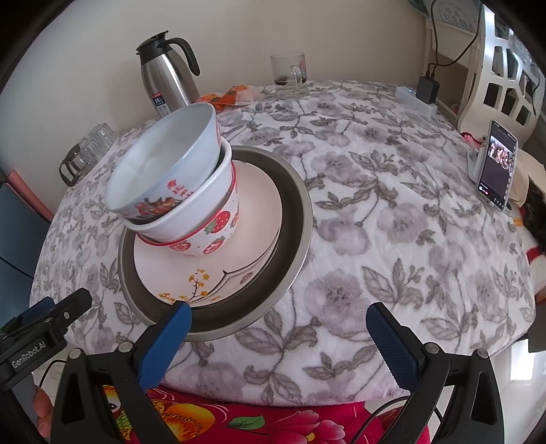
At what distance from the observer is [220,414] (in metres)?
0.142

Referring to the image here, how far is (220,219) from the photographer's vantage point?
6.56 inches

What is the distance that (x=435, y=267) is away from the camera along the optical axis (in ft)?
0.651

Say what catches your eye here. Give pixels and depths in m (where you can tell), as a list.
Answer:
- metal plate (293, 211): 0.194 m
- strawberry bowl (211, 229): 0.164 m
- glass mug (288, 75)
- white flower-painted plate (259, 222): 0.211 m
- power strip (414, 99): 0.343 m
- stand (474, 164)

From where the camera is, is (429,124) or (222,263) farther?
(429,124)

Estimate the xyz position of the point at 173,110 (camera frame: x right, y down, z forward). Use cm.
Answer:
(-26.4, -33.3, 41.4)

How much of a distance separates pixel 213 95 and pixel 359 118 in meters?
0.361

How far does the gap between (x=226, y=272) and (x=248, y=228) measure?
5.1 centimetres

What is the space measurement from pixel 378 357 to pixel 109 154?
842 millimetres

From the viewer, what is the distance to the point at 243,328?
0.498 feet

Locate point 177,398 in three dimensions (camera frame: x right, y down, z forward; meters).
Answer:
(-0.103, 0.165, 0.155)

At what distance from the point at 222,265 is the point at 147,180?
11.2 centimetres

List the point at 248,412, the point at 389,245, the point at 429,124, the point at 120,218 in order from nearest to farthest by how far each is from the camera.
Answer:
the point at 120,218 < the point at 248,412 < the point at 389,245 < the point at 429,124

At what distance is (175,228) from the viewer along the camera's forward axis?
0.455 ft

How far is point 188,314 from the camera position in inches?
3.80

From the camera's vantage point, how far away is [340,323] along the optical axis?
19.4 cm

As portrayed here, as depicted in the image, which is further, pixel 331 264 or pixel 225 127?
pixel 225 127

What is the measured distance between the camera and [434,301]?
0.595 ft
